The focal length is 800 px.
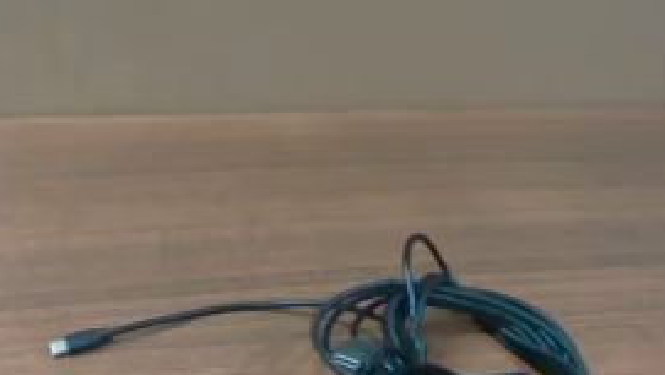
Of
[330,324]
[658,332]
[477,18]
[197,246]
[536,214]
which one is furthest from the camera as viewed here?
[477,18]

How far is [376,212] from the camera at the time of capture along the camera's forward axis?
503 mm

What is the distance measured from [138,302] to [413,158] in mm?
246

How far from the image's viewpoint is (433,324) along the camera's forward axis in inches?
15.89

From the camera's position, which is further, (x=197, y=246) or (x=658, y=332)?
(x=197, y=246)

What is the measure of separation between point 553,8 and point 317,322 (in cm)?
37.1

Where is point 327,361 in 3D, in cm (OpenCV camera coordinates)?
(-0.3, 7.8, 35.5)

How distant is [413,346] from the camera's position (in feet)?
1.17

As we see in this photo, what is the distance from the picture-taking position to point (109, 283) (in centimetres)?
41.6

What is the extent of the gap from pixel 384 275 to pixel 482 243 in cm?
7.1

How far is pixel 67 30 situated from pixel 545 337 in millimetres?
401

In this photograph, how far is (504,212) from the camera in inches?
20.22

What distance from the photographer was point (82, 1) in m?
0.57

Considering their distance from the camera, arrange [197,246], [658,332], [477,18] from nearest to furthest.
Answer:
[658,332]
[197,246]
[477,18]

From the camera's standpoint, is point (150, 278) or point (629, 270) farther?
point (629, 270)

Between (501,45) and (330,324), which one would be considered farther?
(501,45)

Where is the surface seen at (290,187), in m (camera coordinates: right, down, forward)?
(-0.028, 0.000, 0.522)

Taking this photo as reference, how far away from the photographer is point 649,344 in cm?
40.3

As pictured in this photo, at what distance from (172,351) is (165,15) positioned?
0.30m

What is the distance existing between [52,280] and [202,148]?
181 mm

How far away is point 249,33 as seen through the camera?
0.60 metres

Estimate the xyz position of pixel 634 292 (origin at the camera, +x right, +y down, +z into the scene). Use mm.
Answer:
(162, 57, 442)

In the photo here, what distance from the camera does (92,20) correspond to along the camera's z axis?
57.8 centimetres
